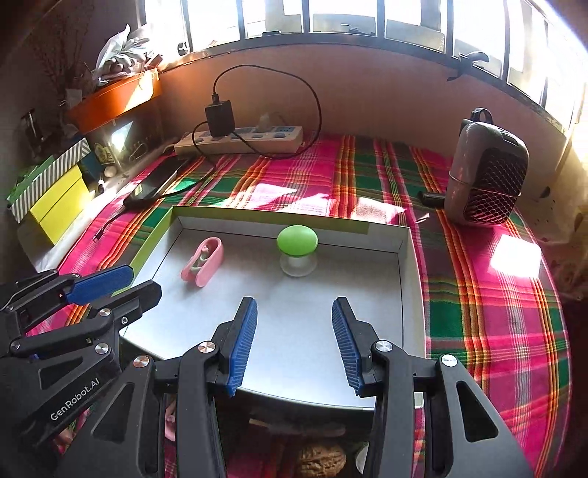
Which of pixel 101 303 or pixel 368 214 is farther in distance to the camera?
pixel 368 214

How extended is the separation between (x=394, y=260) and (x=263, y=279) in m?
0.123

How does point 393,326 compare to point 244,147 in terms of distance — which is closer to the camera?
point 393,326

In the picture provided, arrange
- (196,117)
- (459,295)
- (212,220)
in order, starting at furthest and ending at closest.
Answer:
(196,117) > (212,220) > (459,295)

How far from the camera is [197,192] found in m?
0.297

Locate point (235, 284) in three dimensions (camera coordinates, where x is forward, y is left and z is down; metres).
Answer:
(0.193, 0.050, 0.033)

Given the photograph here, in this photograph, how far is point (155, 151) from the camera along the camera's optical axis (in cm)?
46.2

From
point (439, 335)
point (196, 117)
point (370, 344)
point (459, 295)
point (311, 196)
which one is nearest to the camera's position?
point (370, 344)

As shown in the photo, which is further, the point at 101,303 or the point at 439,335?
the point at 439,335

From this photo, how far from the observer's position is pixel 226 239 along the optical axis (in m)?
0.229

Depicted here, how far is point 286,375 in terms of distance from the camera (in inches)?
5.56

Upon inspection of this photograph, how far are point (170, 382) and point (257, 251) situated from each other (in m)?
0.162

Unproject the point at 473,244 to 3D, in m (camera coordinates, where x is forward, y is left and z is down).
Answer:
(0.210, -0.219, -0.003)

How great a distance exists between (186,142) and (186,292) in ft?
1.146

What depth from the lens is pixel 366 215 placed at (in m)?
0.246

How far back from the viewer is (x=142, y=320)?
0.168 metres

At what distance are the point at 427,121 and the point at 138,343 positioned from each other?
56.5 cm

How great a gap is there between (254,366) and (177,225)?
0.571 feet

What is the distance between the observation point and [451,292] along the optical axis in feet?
0.567

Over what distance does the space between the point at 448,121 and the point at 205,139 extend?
1.619 ft

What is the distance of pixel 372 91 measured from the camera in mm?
341

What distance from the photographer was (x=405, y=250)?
0.179 m

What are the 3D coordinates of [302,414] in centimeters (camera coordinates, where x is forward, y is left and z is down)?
(11.5, -0.7, 10.7)
